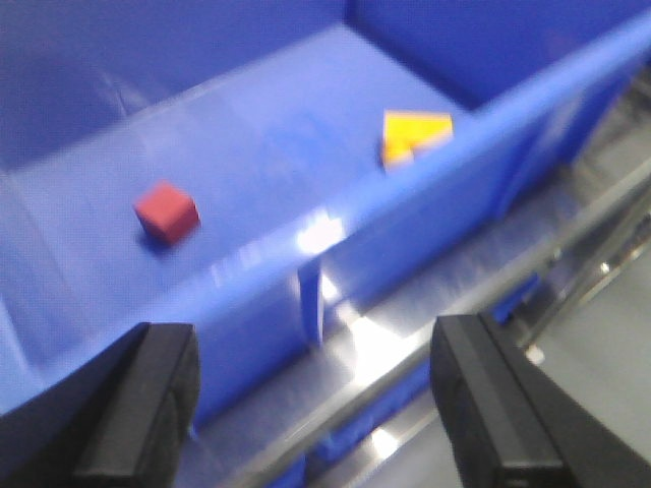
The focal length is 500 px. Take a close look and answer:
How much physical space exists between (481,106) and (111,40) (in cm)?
36.3

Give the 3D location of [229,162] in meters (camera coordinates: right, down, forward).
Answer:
(-0.081, -0.058, 0.487)

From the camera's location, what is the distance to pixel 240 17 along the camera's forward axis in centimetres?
52.4

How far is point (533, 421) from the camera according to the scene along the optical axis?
0.08 m

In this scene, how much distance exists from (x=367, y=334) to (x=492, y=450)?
0.986ft

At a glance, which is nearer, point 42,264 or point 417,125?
point 42,264

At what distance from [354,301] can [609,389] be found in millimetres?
1059

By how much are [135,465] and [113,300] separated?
35.7 centimetres

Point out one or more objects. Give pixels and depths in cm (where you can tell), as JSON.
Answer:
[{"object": "yellow block", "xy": [413, 134], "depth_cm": 45.9}, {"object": "red cube", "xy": [166, 212], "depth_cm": 40.7}, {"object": "blue bin", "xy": [488, 108]}]

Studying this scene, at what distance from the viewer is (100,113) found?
1.628ft

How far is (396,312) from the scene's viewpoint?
1.249 feet

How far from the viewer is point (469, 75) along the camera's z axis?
0.52m

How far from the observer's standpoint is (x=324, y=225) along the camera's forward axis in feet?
0.79

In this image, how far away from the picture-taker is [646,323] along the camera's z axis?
4.020 ft

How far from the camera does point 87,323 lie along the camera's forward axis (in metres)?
0.39

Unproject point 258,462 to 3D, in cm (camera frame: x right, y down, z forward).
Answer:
(-3.4, 15.0, 31.6)

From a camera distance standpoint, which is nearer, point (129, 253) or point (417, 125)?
point (129, 253)

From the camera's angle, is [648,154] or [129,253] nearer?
[129,253]
